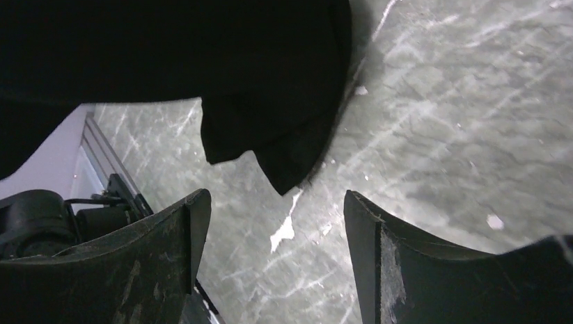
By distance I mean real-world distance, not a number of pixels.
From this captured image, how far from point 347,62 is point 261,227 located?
156 millimetres

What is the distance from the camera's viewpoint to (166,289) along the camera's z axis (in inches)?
3.76

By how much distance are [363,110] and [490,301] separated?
17.2 cm

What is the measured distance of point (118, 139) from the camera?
1.636ft

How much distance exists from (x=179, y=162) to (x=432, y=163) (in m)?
0.285

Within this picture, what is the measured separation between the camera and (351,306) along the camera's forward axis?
20.9cm

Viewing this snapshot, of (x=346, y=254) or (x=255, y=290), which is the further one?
(x=255, y=290)

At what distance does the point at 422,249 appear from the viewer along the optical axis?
0.073 metres

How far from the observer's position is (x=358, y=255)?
0.117m

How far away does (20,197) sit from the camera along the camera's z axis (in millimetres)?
346

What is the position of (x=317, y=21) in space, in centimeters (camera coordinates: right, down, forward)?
(1.9, -8.9, 19.0)

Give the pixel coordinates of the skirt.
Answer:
[267, 85]

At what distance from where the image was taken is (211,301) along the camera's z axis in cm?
31.7

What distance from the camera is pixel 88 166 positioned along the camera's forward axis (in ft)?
1.921

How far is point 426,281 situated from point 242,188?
9.37 inches

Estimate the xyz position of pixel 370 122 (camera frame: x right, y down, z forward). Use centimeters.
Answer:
(5.6, -2.7, 20.4)

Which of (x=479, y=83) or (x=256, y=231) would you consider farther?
(x=256, y=231)

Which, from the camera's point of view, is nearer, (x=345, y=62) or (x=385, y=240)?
(x=385, y=240)
